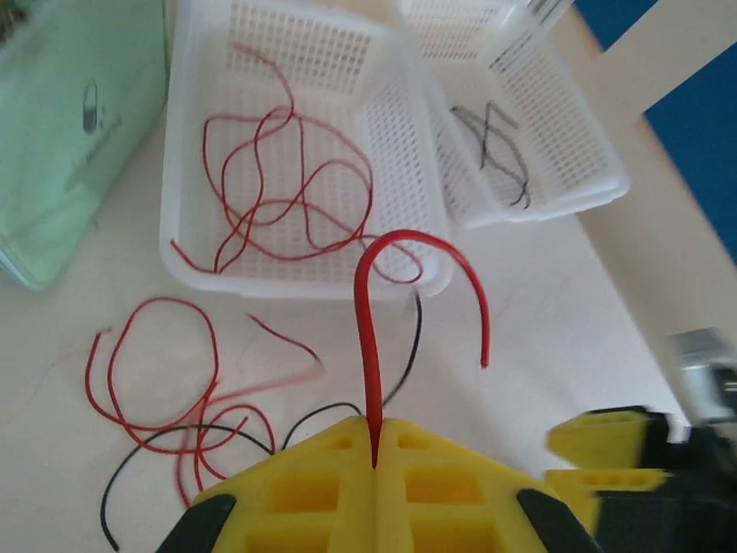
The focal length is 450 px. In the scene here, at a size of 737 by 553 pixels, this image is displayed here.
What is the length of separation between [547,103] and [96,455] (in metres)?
0.71

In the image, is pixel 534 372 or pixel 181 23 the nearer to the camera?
pixel 181 23

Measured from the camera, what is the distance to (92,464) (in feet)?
1.21

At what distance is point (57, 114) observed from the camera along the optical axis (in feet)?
0.98

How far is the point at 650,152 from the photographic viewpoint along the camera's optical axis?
2.128 ft

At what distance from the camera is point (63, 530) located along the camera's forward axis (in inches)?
13.68

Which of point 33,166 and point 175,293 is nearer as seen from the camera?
point 33,166

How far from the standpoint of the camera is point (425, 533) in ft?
0.19

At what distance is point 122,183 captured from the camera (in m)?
0.46

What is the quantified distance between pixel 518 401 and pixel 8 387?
50.8cm

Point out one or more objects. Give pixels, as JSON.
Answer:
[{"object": "basket", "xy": [288, 280]}]

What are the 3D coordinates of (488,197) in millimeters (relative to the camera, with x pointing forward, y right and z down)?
(498, 131, -86)

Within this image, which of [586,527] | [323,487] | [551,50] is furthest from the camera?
[551,50]

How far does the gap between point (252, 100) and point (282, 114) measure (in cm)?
3.9

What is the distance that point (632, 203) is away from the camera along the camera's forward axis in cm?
68.8

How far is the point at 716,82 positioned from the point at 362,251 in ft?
1.63

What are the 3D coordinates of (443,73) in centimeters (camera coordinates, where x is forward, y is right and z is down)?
(70.0, 11.6, -31.5)

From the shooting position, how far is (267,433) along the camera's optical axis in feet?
1.40
